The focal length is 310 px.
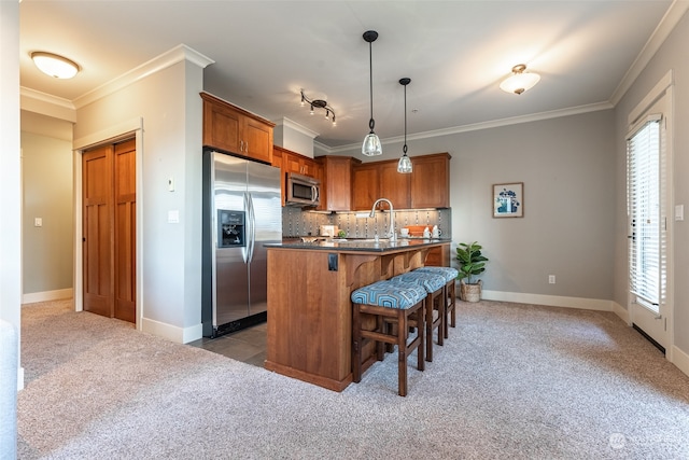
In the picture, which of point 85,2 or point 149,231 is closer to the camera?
point 85,2

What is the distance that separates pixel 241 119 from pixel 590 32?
325cm

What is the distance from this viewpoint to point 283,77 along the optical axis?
326 centimetres

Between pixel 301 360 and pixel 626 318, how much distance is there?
12.0 feet

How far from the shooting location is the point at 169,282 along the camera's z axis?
294cm

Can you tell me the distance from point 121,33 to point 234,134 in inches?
45.5

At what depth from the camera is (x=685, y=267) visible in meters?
2.20

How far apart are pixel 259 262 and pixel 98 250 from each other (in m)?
2.05

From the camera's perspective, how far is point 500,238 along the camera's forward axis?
4570mm

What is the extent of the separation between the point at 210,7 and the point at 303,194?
270 cm

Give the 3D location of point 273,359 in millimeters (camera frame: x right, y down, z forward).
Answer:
(-513, 940, 2250)

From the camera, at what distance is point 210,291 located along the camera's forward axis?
300 cm

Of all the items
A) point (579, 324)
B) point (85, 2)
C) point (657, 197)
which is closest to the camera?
point (85, 2)

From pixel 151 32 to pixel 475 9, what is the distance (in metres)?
2.57

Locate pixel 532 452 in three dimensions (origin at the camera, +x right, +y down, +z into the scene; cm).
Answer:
(85, 101, 141)

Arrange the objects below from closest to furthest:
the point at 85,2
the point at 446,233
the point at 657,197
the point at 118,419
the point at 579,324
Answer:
the point at 118,419, the point at 85,2, the point at 657,197, the point at 579,324, the point at 446,233

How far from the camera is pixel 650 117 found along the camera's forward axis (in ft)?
8.89

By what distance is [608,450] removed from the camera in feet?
4.67

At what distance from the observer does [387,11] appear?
229 centimetres

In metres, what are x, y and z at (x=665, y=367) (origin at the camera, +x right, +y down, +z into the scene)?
(2.36, 1.01, 2.27)

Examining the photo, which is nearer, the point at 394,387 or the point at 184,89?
the point at 394,387

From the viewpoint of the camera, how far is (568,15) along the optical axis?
91.4 inches

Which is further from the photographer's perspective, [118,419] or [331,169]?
[331,169]
